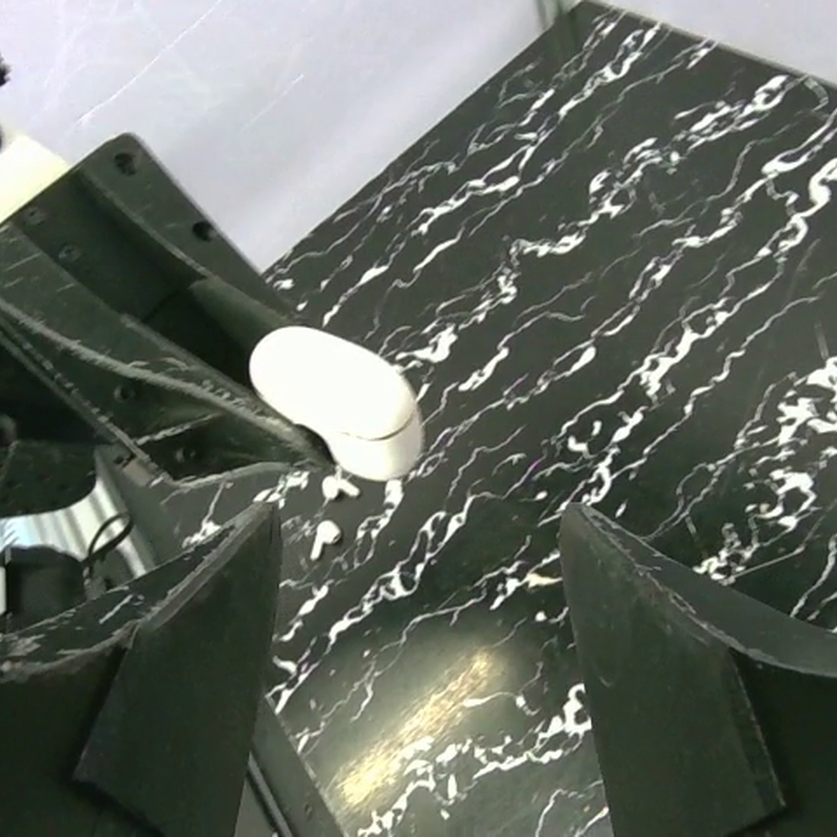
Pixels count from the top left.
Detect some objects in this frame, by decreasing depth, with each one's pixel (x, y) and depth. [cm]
- small white plastic piece: [328, 532], 56.2 cm
- small white plastic piece: [367, 414], 18.3 cm

